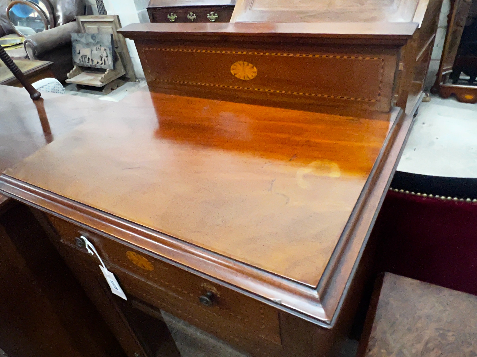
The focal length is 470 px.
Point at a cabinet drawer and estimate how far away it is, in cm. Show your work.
Location: (182, 291)
Edge pixels: (48, 217), (279, 339)
Size in the image = sqrt((279 - 48)**2 + (339 - 217)**2) = 261 px
Real size ~ 33.6 cm
Distance from the camera = focal length * real size / size in the image = 470 * 33.6 / 261 = 60.5 cm
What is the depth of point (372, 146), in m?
0.577
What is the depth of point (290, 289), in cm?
44.4
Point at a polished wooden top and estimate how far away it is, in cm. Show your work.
Location: (275, 30)
Edge pixels: (120, 30), (416, 27)
Size in the image = sqrt((416 - 120)**2 + (30 - 27)**2) = 296 px
Real size ~ 41.9 cm
Distance from the camera = focal length * real size / size in the image = 470 * 41.9 / 296 = 66.5 cm
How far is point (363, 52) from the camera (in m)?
0.616
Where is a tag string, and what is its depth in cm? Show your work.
Location: (92, 250)
Edge pixels: (81, 235), (107, 269)
Size in the image = sqrt((107 - 81)**2 + (269 - 235)**2) = 43 px
Real size ~ 5.9 cm
Distance from the camera = focal length * real size / size in the image = 470 * 5.9 / 43 = 64.5 cm
